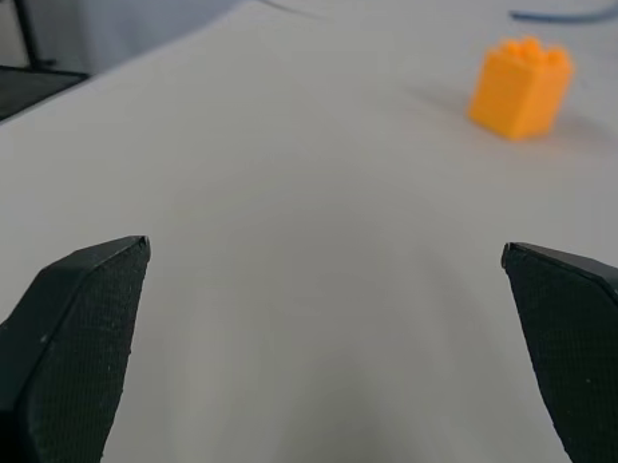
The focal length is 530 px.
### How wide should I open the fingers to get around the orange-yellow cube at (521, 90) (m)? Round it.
0.05

